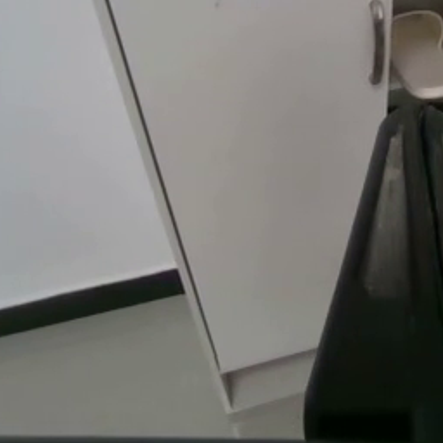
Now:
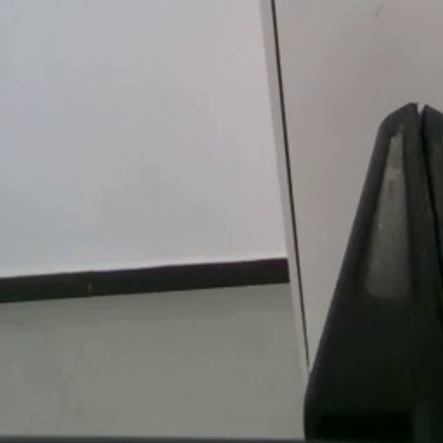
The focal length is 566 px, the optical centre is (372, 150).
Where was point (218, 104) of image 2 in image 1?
[87, 118]
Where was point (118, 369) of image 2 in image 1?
[18, 412]
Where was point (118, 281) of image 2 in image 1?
[6, 320]
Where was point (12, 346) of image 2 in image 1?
out of view
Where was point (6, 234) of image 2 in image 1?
out of view
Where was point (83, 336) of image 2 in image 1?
out of view
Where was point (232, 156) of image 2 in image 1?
[111, 170]
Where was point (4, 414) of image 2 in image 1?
out of view
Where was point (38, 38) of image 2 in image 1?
out of view
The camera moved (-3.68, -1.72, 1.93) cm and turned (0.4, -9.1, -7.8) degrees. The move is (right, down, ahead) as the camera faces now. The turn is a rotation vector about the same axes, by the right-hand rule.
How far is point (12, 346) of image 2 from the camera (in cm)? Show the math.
Same point in image 1: out of view, so can't triangulate
Estimated depth ≈ 94.4 cm
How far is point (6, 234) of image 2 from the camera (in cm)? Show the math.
Same point in image 1: out of view, so can't triangulate
Estimated depth ≈ 90.0 cm
